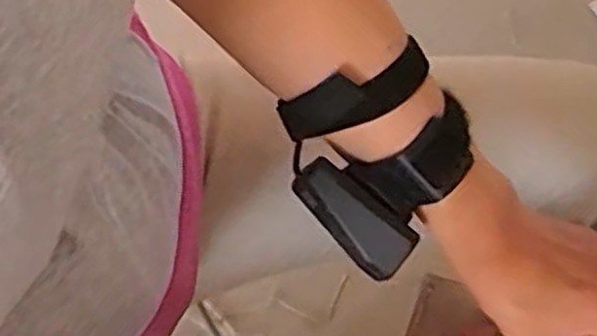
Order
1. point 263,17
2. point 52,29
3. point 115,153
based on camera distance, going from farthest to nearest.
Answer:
point 115,153 → point 263,17 → point 52,29

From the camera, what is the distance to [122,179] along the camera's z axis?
15.74 inches

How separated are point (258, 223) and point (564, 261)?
0.210 m

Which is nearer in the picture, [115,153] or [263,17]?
[263,17]

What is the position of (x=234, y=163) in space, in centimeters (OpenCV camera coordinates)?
(-4.4, -0.3, 54.8)

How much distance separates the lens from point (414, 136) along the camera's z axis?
0.395 meters

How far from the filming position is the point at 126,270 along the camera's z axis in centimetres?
38.9

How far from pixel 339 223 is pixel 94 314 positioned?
0.418ft

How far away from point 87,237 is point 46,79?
13.5cm

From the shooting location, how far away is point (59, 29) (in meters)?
0.243

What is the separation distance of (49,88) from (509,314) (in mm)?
291

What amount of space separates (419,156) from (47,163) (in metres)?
0.194

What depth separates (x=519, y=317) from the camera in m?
0.434

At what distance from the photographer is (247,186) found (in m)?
0.546

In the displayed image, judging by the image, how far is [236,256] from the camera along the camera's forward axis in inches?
21.34

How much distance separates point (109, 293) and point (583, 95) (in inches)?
16.11

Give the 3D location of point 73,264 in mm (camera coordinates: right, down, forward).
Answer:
(-102, 44, 365)

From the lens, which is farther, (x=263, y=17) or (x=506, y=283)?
(x=506, y=283)

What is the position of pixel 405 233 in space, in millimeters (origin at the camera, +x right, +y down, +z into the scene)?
(57, 34, 407)

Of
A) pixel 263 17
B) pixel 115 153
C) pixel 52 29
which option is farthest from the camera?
pixel 115 153

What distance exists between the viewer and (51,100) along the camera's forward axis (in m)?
0.253

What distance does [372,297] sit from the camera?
3.270 ft
